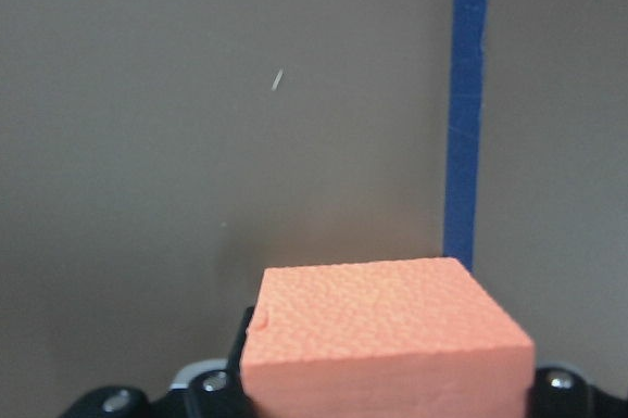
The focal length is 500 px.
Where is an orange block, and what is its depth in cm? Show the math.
Pixel: (384, 367)
Edges: (241, 365), (532, 365)
Apparent span = 532 - 241 = 291 px
Real span ≈ 6.1 cm
Depth = focal length × real span / apparent span = 500 × 6.1 / 291 = 10.5 cm
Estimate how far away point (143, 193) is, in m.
0.15
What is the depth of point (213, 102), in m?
0.15
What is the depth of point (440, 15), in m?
0.15
